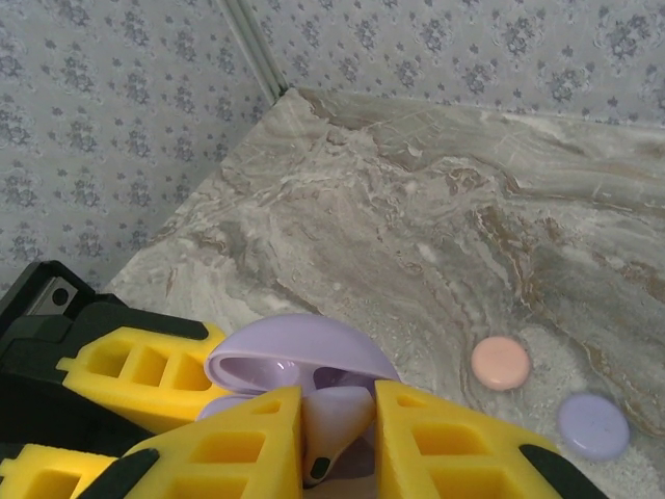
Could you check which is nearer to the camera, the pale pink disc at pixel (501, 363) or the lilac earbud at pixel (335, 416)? the lilac earbud
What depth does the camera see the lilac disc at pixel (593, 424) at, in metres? roughly 0.314 metres
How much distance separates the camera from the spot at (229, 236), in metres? roughly 0.611 metres
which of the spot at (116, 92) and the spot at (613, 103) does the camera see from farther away the spot at (116, 92)
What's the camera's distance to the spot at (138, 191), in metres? roughly 0.706 metres
